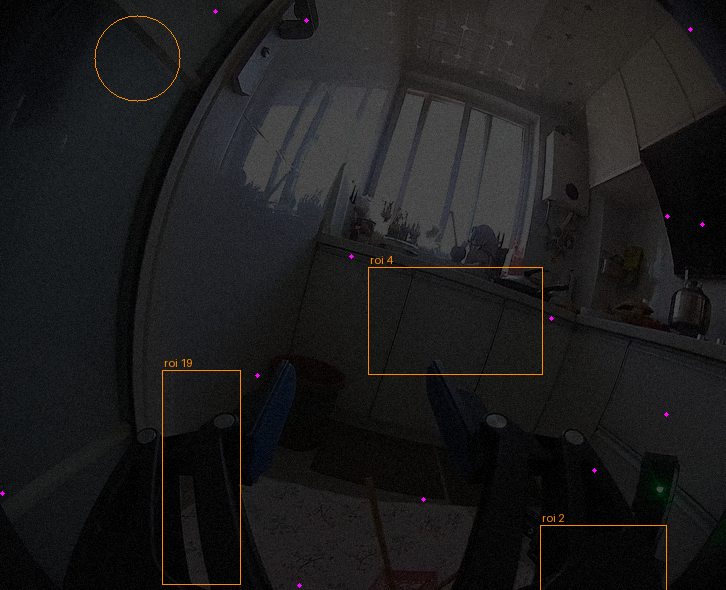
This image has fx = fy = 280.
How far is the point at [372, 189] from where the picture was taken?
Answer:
Roughly 1746 millimetres
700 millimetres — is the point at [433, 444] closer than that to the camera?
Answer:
No
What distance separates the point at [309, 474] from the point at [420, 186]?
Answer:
Roughly 1715 millimetres
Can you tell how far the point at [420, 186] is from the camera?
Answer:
Roughly 1725 millimetres
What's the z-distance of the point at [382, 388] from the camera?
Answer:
Roughly 1122 millimetres
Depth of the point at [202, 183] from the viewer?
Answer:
Roughly 241 millimetres
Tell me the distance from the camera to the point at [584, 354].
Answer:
Roughly 891 millimetres
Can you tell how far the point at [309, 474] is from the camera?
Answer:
Roughly 782 millimetres
